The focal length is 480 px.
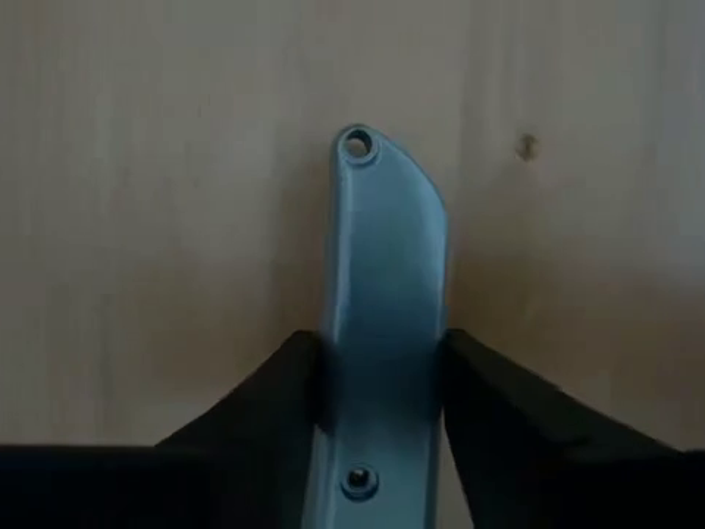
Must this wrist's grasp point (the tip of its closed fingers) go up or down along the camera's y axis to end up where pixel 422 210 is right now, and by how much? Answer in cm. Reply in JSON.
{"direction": "up", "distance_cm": 3.0}

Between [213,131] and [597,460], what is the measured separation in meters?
0.10

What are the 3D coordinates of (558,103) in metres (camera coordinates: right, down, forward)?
(0.047, -0.037, 0.112)

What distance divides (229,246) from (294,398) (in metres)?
0.05

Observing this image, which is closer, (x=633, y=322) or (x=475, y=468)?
(x=475, y=468)

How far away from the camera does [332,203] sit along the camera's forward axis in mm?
97

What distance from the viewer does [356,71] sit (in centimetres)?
10.9

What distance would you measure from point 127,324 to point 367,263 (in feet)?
0.20

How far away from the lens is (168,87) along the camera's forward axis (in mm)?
106

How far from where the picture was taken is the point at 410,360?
0.312ft

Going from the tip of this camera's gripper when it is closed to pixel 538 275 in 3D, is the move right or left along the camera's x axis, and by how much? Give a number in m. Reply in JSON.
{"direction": "right", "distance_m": 0.039}

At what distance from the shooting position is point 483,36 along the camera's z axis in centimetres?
10.9

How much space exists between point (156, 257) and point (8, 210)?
1.42 inches

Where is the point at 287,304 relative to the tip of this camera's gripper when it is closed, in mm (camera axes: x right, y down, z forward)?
(-21, -9, 4)

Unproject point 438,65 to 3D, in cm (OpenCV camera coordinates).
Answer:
(1.9, -4.5, 11.0)

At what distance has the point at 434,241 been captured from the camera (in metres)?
0.10

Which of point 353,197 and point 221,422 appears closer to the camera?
point 221,422

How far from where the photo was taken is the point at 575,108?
4.42 inches

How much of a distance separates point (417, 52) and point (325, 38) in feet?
0.07

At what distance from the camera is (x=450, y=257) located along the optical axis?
0.376ft

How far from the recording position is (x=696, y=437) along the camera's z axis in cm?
12.4

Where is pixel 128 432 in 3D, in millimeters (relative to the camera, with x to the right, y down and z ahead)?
(-55, 42, 115)

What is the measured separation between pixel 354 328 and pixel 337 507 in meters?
0.04

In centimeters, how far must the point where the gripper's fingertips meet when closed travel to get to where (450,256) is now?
2.8

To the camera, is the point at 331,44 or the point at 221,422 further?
the point at 331,44
